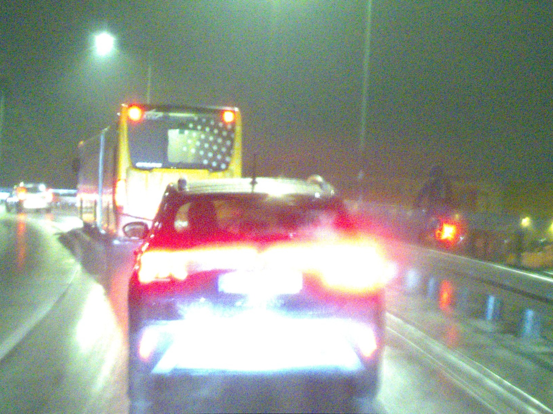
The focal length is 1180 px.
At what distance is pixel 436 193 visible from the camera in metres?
21.1

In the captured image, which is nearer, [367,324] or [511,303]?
[367,324]

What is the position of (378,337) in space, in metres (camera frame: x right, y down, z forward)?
(0.61, 0.78, 7.10)

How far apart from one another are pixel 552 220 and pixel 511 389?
1066 cm

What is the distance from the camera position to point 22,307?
14.0m

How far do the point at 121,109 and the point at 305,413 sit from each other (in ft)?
53.5

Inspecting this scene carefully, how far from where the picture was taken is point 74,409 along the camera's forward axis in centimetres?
780

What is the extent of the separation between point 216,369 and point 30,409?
1.58 metres

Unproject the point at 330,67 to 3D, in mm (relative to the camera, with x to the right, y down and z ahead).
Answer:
(325, -833, 7084)

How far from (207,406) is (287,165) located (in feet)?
4.94

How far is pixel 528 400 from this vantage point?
26.5 ft

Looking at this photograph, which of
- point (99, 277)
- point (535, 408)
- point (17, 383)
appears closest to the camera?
point (99, 277)

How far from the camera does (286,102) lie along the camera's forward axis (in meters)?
7.12

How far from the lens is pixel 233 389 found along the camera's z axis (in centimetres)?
698

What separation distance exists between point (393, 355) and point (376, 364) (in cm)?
13

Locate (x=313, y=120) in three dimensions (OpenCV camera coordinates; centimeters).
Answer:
(22, -51, 706)

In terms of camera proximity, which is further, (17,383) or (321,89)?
(17,383)

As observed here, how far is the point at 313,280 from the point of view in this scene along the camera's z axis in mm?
7103

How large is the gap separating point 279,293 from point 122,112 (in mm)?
16308

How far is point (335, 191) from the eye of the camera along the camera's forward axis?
24.2 ft

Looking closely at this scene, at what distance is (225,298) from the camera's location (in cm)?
701

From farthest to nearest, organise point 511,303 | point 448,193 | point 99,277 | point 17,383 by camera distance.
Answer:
point 448,193, point 511,303, point 17,383, point 99,277
